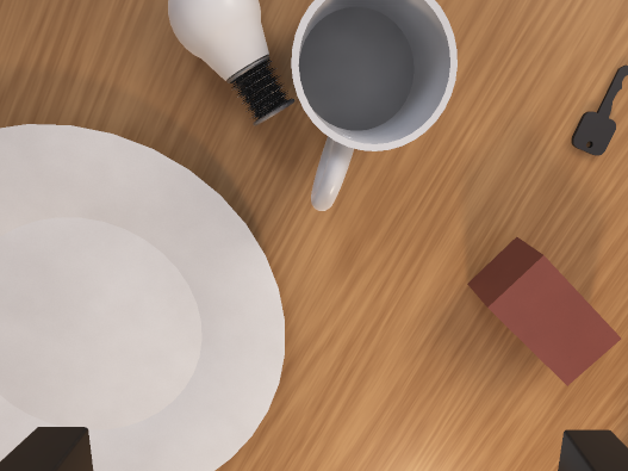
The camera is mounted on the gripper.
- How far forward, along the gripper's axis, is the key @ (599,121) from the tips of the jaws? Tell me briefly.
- Along the tool axis, the key @ (599,121) sits beyond the tool tip by 24.3cm.
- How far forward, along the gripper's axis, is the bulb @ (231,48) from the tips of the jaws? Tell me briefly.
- Along the tool axis, the bulb @ (231,48) sits beyond the tool tip by 19.4cm.
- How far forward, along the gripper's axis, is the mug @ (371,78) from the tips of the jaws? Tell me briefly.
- Along the tool axis, the mug @ (371,78) sits beyond the tool tip by 23.3cm.
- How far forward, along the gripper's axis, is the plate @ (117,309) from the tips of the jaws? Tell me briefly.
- Along the tool axis, the plate @ (117,309) sits beyond the tool tip by 22.8cm.
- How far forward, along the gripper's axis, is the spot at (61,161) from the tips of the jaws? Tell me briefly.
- Along the tool axis, the spot at (61,161) sits beyond the tool tip by 21.6cm.
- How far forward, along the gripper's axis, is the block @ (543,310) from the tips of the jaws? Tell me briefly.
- Along the tool axis, the block @ (543,310) sits beyond the tool tip by 20.5cm.
